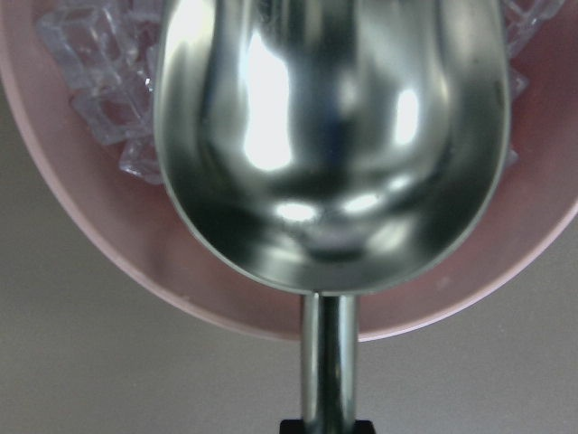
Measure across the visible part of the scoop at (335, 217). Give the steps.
True size ≈ 8.5 cm
Edge pixels: (181, 217), (480, 217)
Size in pixels = 480 - 181 = 299 px
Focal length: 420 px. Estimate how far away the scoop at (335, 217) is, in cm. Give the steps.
Depth = focal length × true size / size in pixels = 420 × 8.5 / 299 = 11.9 cm
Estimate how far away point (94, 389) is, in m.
0.23
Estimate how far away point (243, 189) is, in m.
0.12
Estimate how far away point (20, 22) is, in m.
0.13
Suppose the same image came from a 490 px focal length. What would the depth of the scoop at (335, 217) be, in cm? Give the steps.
Depth = focal length × true size / size in pixels = 490 × 8.5 / 299 = 13.9 cm
